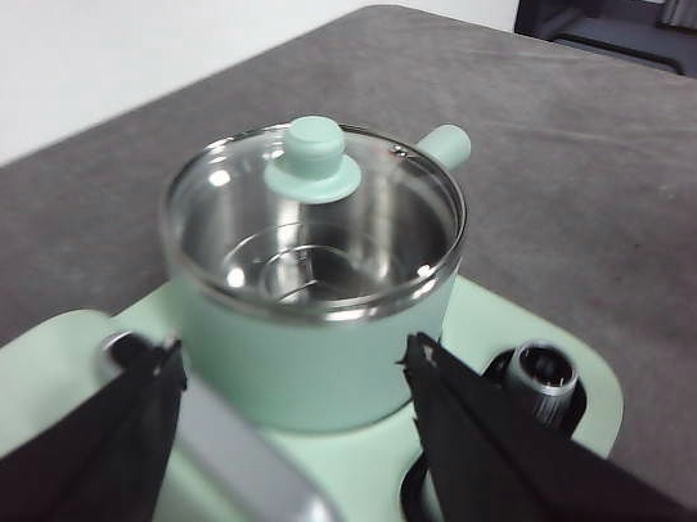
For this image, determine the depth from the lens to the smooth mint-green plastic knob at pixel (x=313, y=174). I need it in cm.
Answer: Its depth is about 28.5cm.
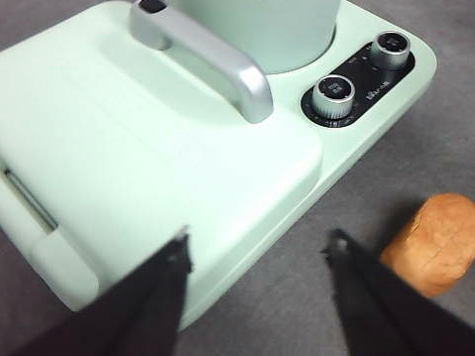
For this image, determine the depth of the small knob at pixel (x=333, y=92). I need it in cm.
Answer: Its depth is about 36.1cm.
